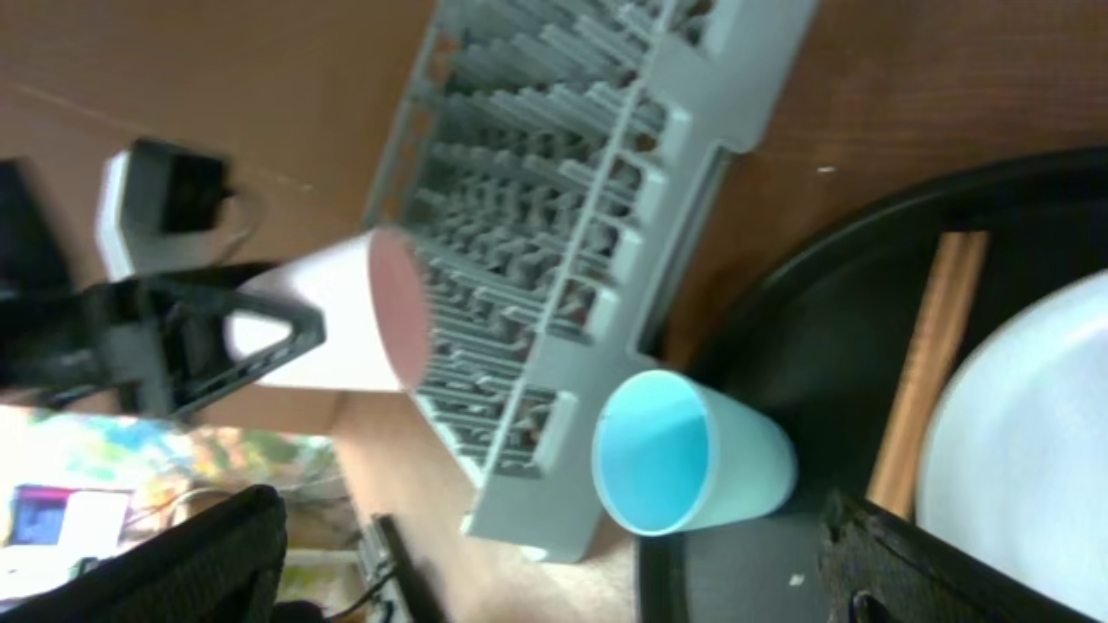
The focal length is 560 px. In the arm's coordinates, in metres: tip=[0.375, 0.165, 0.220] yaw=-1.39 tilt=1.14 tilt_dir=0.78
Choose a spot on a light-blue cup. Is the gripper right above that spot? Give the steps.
Light-blue cup: at (695, 457)
Spot straight below the gripper: (987, 543)
Gap right in the image: about -0.116 m
Gap up in the image: about 0.046 m
Image right, in the arm's axes = (cos(yaw), sin(yaw)) = (cos(-1.39), sin(-1.39)) = (0.180, -0.984)
Image up, in the arm's axes = (-sin(yaw), cos(yaw)) = (0.984, 0.180)
Move = gap right * image right + gap up * image up = -0.116 * (0.180, -0.984) + 0.046 * (0.984, 0.180) = (0.024, 0.122) m
Goal = tip + move = (0.375, 0.165) + (0.024, 0.122) = (0.399, 0.287) m
Length of the move = sqrt(0.024^2 + 0.122^2) = 0.124 m
Lined up (within 0.02 m)? 0.124 >= 0.02, so no
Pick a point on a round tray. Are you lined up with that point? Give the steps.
Round tray: at (802, 355)
Spot straight below the gripper: (987, 543)
Gap right in the image: about -0.063 m
Gap up in the image: about 0.097 m
Image right, in the arm's axes = (cos(yaw), sin(yaw)) = (cos(-1.39), sin(-1.39)) = (0.180, -0.984)
Image up, in the arm's axes = (-sin(yaw), cos(yaw)) = (0.984, 0.180)
Move = gap right * image right + gap up * image up = -0.063 * (0.180, -0.984) + 0.097 * (0.984, 0.180) = (0.084, 0.079) m
Goal = tip + move = (0.375, 0.165) + (0.084, 0.079) = (0.459, 0.244) m
Length of the move = sqrt(0.084^2 + 0.079^2) = 0.115 m
Lined up (within 0.02 m)? 0.115 >= 0.02, so no
